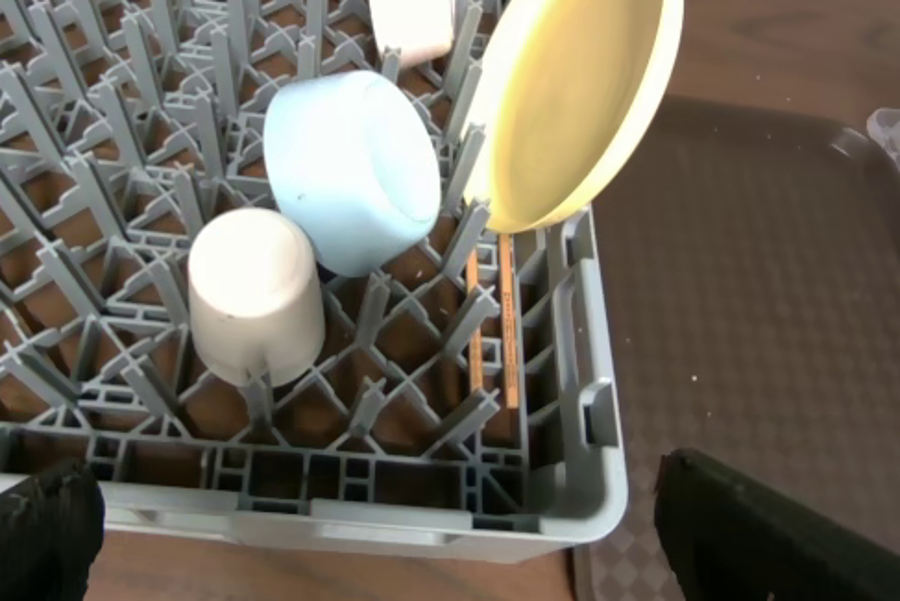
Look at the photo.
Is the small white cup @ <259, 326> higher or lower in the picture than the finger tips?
higher

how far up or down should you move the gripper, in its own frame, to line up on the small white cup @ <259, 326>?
down: 2.8 inches

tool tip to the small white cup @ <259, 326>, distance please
about 7.3 inches

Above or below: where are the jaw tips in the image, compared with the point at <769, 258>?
below

